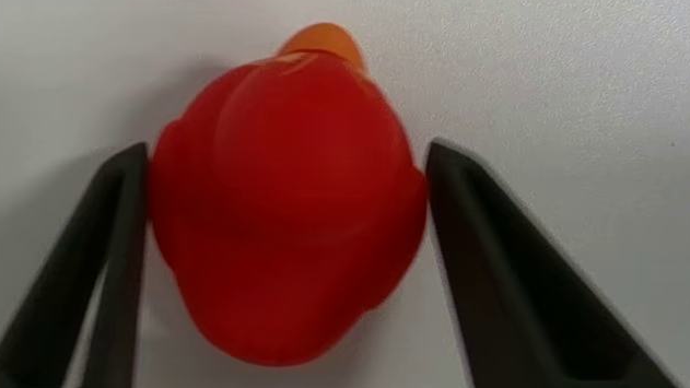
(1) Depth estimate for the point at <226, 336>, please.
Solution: 120 millimetres
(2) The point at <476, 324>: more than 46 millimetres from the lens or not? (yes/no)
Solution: Yes
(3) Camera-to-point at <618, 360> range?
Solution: 93 millimetres
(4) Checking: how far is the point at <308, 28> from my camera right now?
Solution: 125 millimetres
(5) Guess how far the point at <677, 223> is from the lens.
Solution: 142 millimetres
